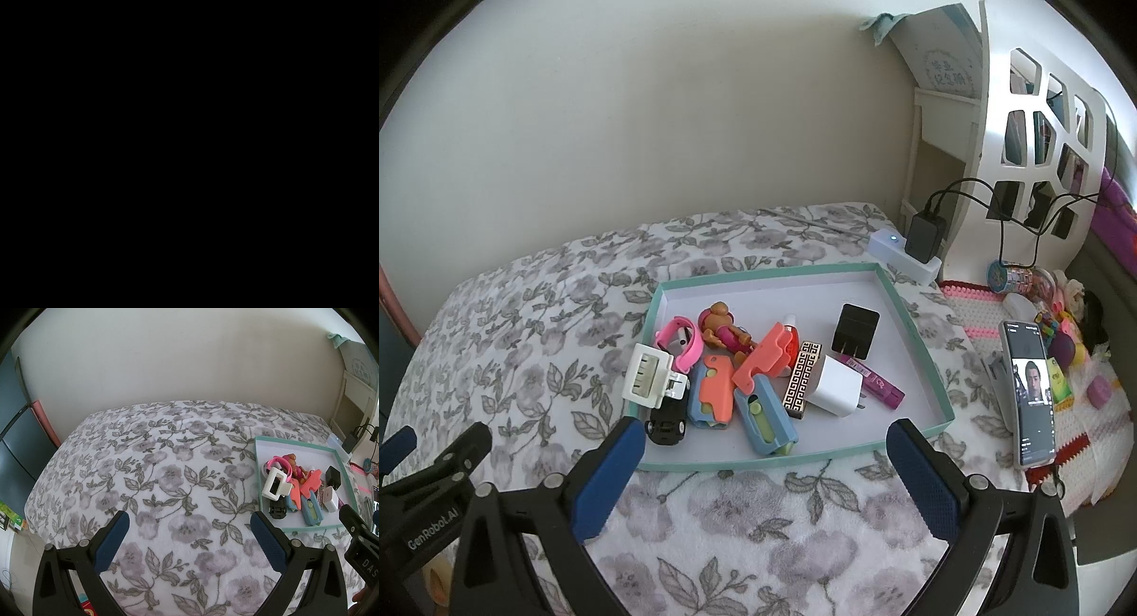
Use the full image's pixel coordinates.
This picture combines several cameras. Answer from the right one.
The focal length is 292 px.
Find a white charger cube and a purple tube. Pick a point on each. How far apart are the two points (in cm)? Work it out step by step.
White charger cube: at (835, 386), depth ≈ 23.9 cm
Purple tube: at (877, 381), depth ≈ 26.4 cm
Offset in the image plane ≈ 4.9 cm
Depth offset = 26.4 - 23.9 = 2.5 cm
Distance = sqrt(offset in the image plane^2 + depth offset^2) = sqrt(4.9^2 + 2.5^2) = 5.5 cm
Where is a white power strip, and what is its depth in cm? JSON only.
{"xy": [901, 254], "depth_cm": 38.2}
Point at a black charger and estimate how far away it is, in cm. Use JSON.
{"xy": [854, 329], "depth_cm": 27.9}
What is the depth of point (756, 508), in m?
0.209
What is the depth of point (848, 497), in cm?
20.8
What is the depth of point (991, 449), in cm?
21.2
